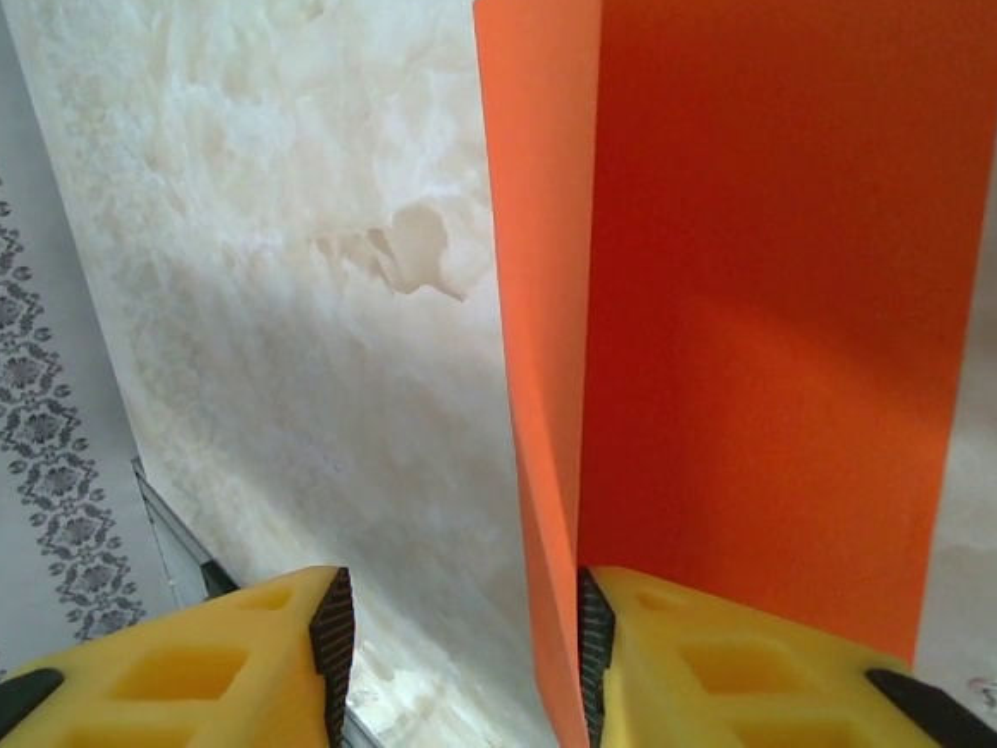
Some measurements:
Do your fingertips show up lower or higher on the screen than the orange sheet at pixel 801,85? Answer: lower
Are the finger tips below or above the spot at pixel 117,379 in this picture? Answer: below
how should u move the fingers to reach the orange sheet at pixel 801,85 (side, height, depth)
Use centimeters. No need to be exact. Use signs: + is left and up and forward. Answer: (-5, +6, +4)
